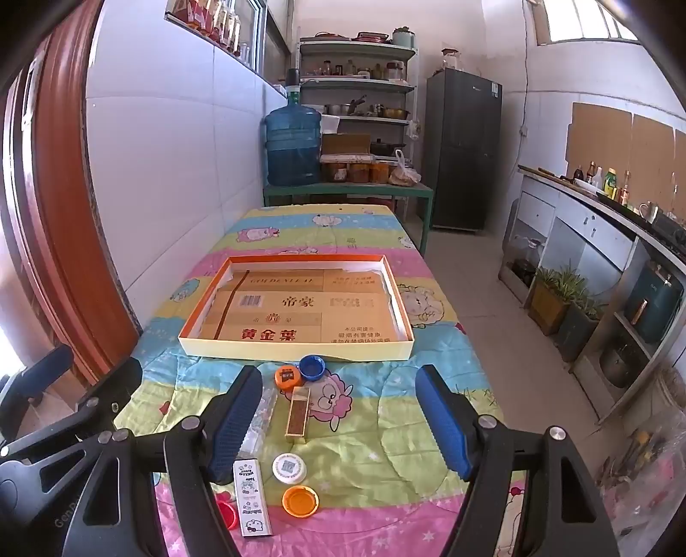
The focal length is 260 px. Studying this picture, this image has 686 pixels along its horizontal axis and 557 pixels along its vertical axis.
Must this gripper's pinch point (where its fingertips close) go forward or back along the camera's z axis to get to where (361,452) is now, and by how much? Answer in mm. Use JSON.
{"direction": "forward", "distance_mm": 92}

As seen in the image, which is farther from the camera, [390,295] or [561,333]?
[561,333]

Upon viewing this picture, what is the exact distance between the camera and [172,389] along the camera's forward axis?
0.264 meters

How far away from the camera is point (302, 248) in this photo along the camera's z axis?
579mm

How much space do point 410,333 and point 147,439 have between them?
295 mm

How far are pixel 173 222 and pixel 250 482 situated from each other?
1.548 ft

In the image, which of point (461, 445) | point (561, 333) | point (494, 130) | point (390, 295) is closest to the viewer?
point (461, 445)

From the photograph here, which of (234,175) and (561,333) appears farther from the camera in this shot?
(561,333)

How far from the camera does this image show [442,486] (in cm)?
18.7

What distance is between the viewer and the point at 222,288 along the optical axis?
0.430 meters

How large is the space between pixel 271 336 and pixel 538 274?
138.8cm

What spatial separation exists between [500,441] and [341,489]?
186 mm

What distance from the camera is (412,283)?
0.469m

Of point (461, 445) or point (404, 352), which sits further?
point (404, 352)

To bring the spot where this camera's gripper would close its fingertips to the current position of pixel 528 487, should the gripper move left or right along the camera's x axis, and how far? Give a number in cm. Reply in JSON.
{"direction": "right", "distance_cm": 6.3}

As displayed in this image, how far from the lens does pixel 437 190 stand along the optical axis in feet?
6.439

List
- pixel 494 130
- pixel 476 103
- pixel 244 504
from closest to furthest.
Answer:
pixel 244 504 → pixel 476 103 → pixel 494 130

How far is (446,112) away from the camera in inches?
61.58

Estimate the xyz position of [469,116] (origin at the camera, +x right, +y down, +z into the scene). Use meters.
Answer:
(1.048, -1.485, 1.558)

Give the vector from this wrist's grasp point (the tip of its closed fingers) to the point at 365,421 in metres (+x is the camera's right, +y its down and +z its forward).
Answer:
(0.025, 0.090, 0.122)

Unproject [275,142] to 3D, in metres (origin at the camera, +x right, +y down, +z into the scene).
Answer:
(-0.298, -0.724, 1.037)

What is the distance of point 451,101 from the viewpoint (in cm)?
150.1

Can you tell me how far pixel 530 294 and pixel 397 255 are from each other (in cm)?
110.7

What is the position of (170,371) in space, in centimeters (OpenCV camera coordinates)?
(-22.5, 9.5, 28.7)

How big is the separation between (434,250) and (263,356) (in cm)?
176.5

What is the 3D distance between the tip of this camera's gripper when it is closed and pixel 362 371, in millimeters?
184

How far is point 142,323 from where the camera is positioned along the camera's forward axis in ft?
1.124
